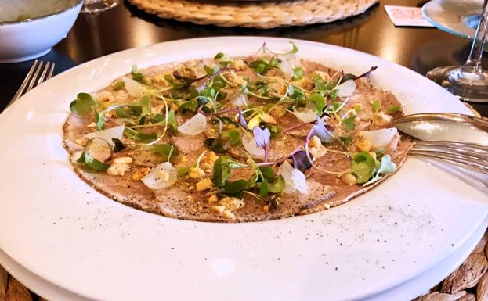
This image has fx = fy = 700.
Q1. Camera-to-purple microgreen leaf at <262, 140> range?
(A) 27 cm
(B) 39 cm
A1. (B)

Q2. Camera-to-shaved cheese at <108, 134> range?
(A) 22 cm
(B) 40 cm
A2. (B)

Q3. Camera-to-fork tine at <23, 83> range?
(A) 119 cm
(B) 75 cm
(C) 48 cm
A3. (C)

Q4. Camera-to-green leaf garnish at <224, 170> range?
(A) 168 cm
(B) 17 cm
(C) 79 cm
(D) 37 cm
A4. (D)

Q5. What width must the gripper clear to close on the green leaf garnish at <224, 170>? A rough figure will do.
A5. 1 cm.

